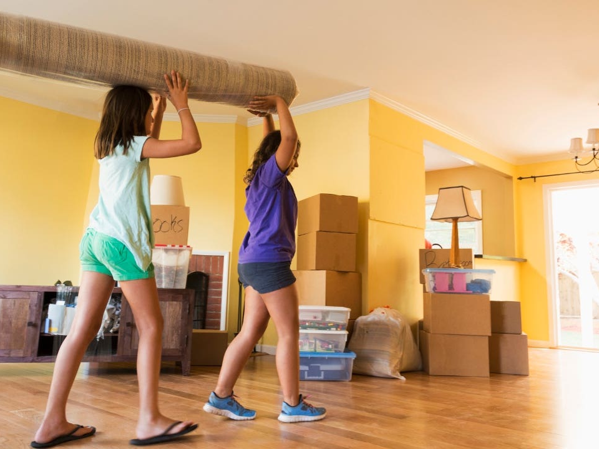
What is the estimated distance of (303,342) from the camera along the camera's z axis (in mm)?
3191

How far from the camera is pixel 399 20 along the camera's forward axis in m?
3.15

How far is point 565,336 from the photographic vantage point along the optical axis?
5.93m

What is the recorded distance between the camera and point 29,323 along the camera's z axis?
9.17ft

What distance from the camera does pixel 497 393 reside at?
9.35ft

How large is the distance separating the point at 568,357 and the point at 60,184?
488 centimetres

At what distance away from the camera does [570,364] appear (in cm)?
444

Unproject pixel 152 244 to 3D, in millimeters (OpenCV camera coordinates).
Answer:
(-449, 60, 1568)

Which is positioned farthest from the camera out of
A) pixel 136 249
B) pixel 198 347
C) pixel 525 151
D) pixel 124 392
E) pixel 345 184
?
pixel 525 151

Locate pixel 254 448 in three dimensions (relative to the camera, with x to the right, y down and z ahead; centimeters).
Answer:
(-13, 66, 154)

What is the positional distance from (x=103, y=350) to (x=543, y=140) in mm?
4792

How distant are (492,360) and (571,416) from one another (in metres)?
1.52

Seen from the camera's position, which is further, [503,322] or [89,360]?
[503,322]

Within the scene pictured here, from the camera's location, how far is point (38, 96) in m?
4.29

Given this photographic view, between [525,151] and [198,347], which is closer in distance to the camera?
[198,347]

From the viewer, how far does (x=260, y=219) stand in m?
1.87

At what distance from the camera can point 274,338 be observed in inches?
175

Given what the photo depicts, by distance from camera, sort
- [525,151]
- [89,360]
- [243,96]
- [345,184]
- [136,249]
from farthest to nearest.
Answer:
1. [525,151]
2. [345,184]
3. [89,360]
4. [243,96]
5. [136,249]

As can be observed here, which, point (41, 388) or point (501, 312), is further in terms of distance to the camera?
point (501, 312)

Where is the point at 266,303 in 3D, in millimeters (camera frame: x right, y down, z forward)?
(-116, 278, 1833)

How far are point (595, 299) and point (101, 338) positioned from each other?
5.19 metres

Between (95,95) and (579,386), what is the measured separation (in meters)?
4.07

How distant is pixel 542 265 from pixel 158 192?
4537mm
